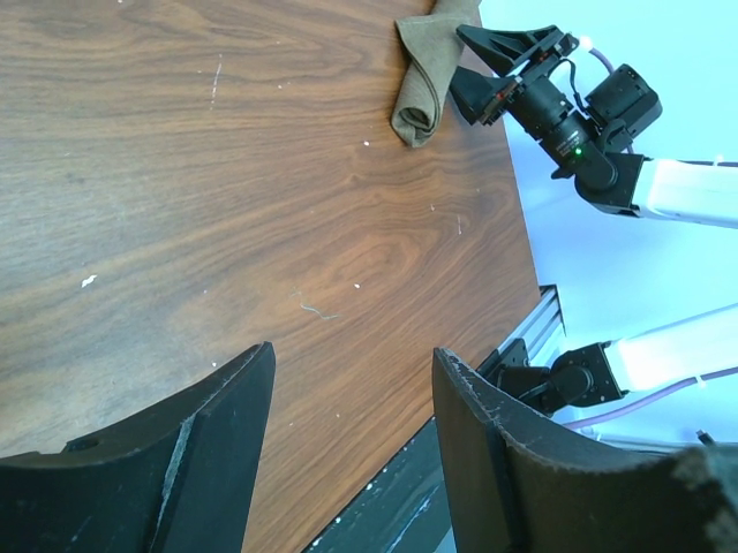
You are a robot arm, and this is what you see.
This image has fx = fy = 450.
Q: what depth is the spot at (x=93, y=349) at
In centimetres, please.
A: 23.4 centimetres.
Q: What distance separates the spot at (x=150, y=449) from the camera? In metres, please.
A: 0.067 metres.
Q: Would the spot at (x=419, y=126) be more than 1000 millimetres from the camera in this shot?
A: No.
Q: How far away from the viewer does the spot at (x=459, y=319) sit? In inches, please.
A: 21.2 inches.
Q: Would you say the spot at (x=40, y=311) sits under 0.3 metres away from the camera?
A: Yes.
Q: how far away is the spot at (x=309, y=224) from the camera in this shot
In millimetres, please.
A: 364 millimetres.
